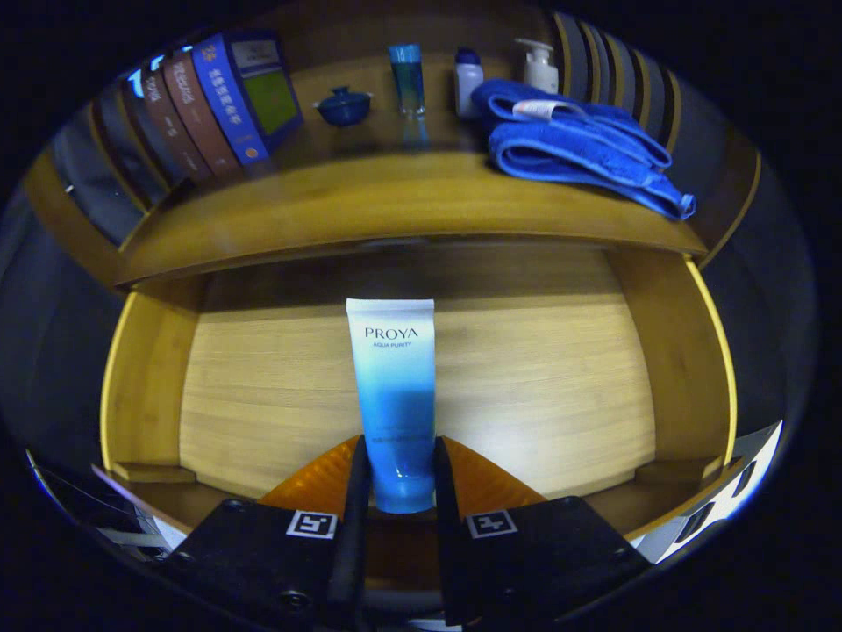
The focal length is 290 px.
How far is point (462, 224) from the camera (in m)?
0.152
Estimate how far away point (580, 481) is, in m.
0.181
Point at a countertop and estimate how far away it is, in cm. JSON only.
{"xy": [362, 197], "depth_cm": 17.5}
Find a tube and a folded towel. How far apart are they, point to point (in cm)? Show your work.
Tube: pixel (394, 395), depth ≈ 12.6 cm
Folded towel: pixel (573, 140), depth ≈ 12.5 cm
Offset in the image plane ≈ 21.4 cm
Depth offset = 12.6 − 12.5 = 0.1 cm
Total distance = √(offset in the image plane² + depth offset²) = √(21.4² + 0.1²) = 21.4 cm
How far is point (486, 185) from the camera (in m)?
0.170
